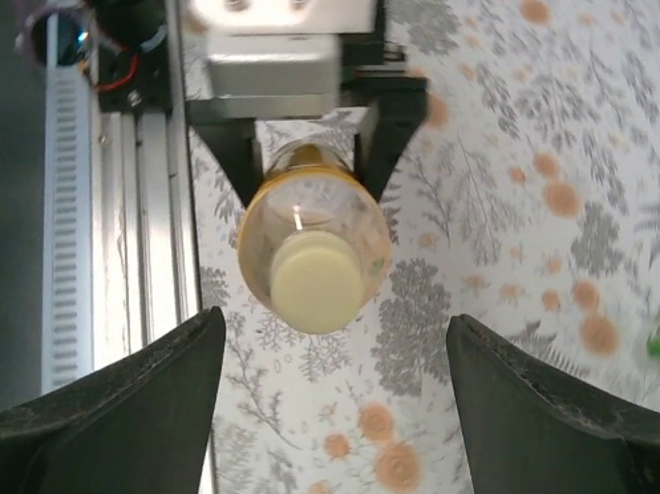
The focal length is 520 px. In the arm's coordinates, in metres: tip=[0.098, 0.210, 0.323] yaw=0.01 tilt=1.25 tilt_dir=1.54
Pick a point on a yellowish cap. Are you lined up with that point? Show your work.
Yellowish cap: pixel (320, 282)
Going straight down, the gripper lands at: (327, 337)
Error right in the image ~ -0.003 m
Error up in the image ~ 0.015 m
Image right, in the arm's axes = (cos(yaw), sin(yaw)) = (cos(0.01), sin(0.01)) = (1.000, 0.010)
Image up, in the arm's axes = (-sin(yaw), cos(yaw)) = (-0.010, 1.000)
Move = error right * image right + error up * image up = -0.003 * (1.000, 0.010) + 0.015 * (-0.010, 1.000) = (-0.003, 0.015) m
Goal = tip + move = (0.098, 0.210) + (-0.003, 0.015) = (0.095, 0.225) m
Length of the move = sqrt((-0.003)**2 + 0.015**2) = 0.015 m
Lined up (within 0.02 m)? 0.015 < 0.02, so yes
